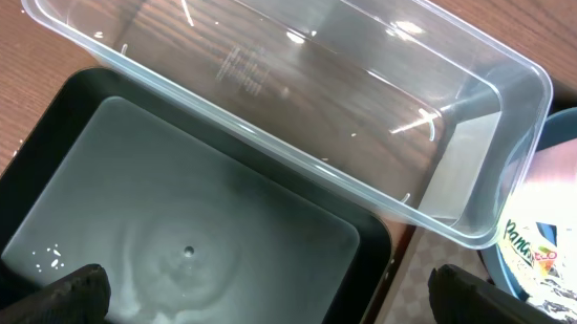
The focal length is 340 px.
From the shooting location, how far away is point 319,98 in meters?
0.304

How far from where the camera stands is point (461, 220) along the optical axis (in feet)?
0.773

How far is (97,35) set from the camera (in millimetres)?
278

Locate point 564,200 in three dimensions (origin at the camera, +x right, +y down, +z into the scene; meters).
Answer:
(0.190, 0.027, 0.242)

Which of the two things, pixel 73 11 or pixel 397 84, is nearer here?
pixel 73 11

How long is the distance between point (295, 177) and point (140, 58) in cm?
16.5

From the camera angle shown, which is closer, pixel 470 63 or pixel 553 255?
pixel 470 63

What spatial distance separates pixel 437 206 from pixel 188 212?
19.8 centimetres

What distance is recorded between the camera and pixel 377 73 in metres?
0.313

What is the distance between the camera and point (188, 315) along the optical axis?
0.262 m

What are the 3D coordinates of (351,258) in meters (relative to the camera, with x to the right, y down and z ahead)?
(0.053, 0.081, 0.289)

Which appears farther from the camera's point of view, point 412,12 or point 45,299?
point 412,12

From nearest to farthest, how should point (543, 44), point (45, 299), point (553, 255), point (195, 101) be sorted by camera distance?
point (45, 299), point (195, 101), point (553, 255), point (543, 44)

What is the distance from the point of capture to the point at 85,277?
0.268ft

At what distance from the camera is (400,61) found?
28.3 centimetres

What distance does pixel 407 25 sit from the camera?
243 millimetres

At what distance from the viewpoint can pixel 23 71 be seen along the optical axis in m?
0.267

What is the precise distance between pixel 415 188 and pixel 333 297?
0.119m

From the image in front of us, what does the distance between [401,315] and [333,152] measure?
0.148 m

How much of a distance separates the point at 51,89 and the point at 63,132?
0.161 ft

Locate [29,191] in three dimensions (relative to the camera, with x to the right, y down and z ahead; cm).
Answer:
(-19.3, 2.2, 24.3)

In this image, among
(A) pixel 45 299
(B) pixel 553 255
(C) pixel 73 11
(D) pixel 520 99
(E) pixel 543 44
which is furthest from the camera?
(E) pixel 543 44

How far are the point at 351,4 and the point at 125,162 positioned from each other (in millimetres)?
212
